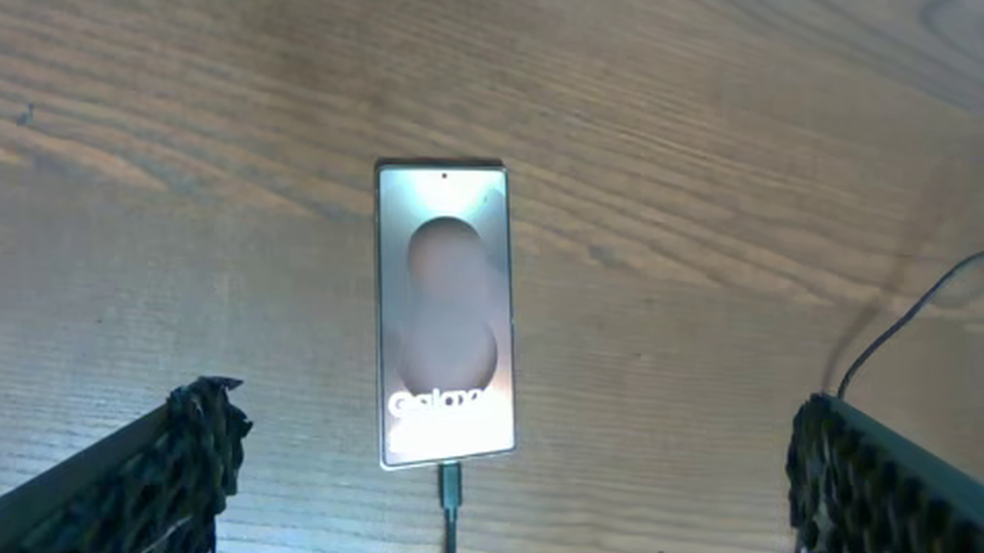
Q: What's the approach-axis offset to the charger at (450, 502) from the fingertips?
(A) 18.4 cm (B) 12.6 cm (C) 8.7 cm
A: A
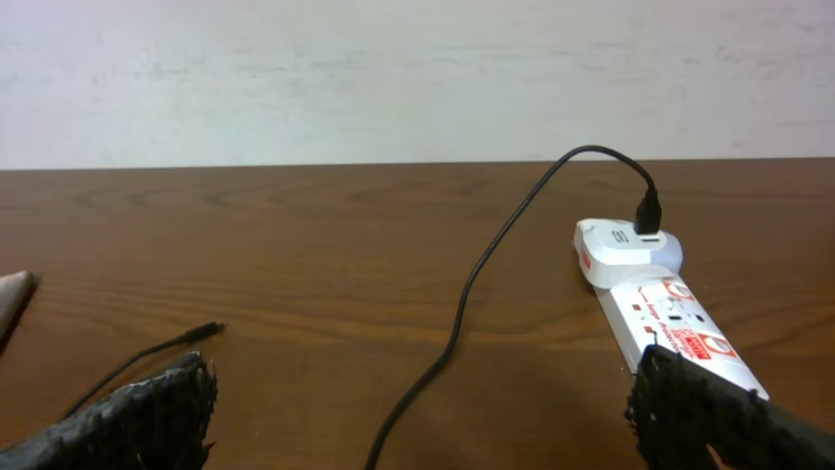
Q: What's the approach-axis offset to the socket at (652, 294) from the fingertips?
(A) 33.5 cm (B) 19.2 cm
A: B
